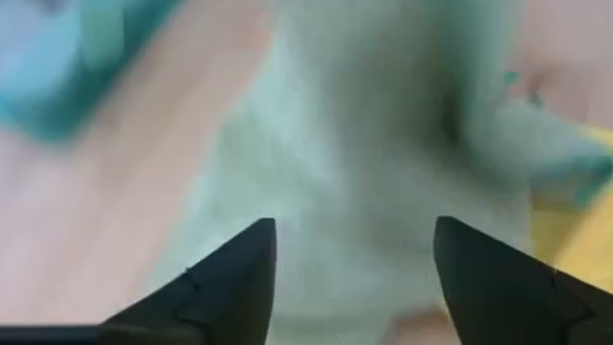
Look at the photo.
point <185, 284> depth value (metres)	0.071
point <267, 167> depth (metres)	0.246
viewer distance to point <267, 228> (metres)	0.098
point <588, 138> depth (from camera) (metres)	0.180
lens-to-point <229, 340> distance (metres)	0.069
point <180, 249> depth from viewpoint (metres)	0.237
